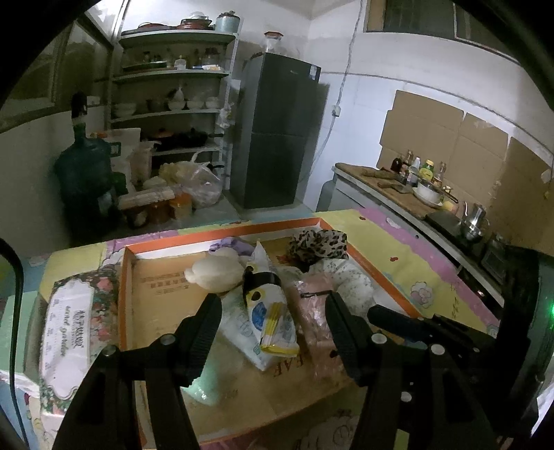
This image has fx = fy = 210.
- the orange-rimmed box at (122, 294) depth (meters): 0.168
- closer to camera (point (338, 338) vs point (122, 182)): point (338, 338)
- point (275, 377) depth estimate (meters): 0.162
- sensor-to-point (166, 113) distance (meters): 1.289
